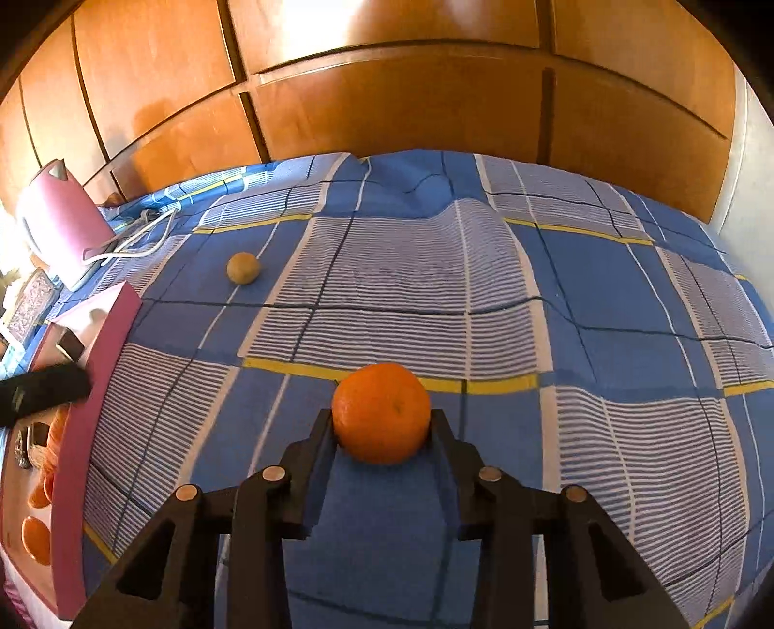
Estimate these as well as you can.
Query: Would shoving the small tan round fruit at [243, 269] leftward bring it closer to the middle of the picture?
a: no
b: yes
Result: a
Query: After rotating the image 180 degrees, would the small tan round fruit at [243, 269] be shown higher than the orange at [380, 407]?
a: yes
b: no
Result: b
Query: If the image were flipped vertically, which would be further left, the orange at [380, 407] or the small tan round fruit at [243, 269]?
a: the orange
b: the small tan round fruit
Result: b
